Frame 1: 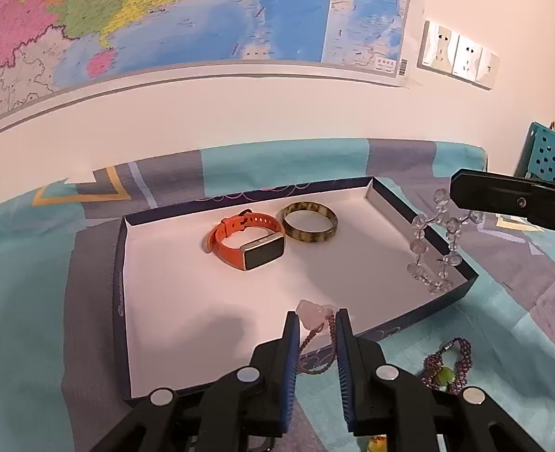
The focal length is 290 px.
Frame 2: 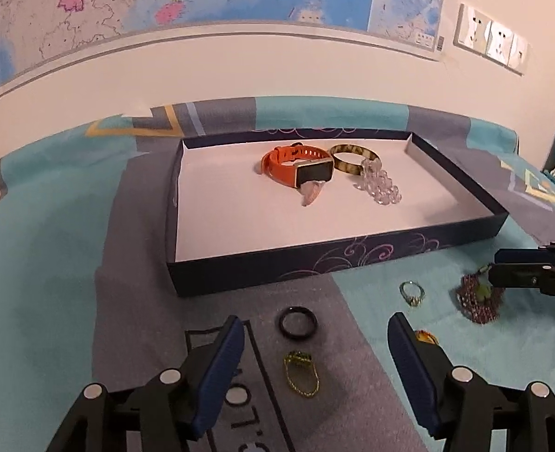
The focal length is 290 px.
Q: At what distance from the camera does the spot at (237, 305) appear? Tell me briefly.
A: Roughly 17.1 cm from the viewpoint.
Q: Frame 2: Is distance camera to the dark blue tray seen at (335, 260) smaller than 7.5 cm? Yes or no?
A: No
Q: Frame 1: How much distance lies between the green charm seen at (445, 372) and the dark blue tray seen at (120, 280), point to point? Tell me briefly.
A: approx 26.2 cm
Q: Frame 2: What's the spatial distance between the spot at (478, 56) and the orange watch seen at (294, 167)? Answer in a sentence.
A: I get 47.4 cm.
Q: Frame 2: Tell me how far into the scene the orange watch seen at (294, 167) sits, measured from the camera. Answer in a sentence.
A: It's about 25.5 cm away.
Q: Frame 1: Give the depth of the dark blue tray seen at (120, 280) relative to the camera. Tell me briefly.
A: Roughly 20.4 cm.
